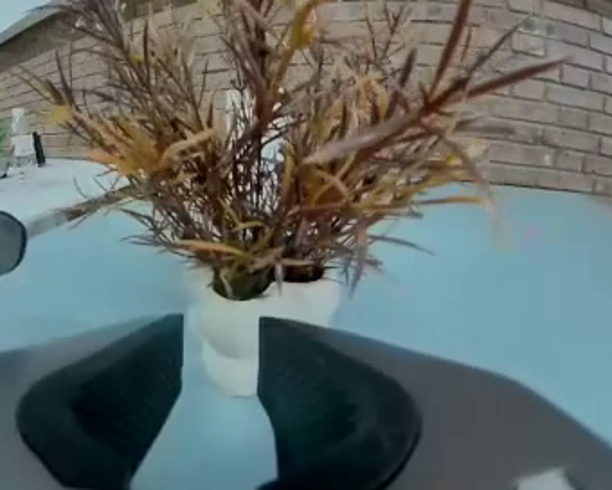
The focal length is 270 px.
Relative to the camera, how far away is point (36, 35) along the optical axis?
1.857 ft

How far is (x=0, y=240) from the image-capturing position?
0.202 ft

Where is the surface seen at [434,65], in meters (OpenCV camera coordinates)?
(0.355, -0.425, 0.605)

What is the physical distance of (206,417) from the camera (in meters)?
0.15

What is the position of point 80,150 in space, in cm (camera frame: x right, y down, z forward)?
(-92.6, -36.9, 82.0)

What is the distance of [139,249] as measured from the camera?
30.2 centimetres

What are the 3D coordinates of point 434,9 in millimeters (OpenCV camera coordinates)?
(373, -555, 541)

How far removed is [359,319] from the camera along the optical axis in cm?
24.9

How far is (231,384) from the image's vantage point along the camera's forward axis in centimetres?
16.9

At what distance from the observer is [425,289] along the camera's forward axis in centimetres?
29.4

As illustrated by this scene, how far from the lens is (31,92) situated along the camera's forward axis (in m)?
0.71

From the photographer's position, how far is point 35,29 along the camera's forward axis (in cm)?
55.2
